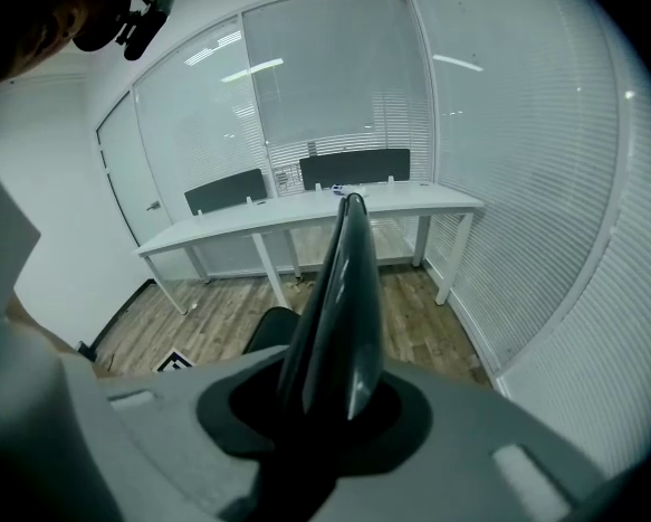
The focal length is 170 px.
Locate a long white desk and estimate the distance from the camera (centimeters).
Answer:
[306, 214], 76.4 centimeters

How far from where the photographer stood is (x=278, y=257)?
1.60 meters

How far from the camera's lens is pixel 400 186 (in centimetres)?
105.5

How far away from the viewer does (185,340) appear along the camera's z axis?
1054mm

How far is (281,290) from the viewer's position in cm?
106.4

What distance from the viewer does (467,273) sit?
2.985 ft

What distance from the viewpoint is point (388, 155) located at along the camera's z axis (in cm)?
105.7

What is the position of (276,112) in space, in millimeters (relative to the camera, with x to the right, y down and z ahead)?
(-333, -1055, 938)

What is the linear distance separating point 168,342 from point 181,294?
717mm

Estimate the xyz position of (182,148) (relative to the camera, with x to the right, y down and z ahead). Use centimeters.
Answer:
(-121.0, -98.6, 100.6)

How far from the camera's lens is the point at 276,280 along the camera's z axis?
3.282 ft

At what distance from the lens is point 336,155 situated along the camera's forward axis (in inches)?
42.35

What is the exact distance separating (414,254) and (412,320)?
0.69 m

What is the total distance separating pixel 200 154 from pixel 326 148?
3.412ft

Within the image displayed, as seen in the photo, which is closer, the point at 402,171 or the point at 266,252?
the point at 266,252

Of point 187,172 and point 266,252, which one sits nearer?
point 266,252

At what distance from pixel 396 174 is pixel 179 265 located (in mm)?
2567

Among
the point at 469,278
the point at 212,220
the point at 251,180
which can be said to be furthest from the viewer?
the point at 251,180
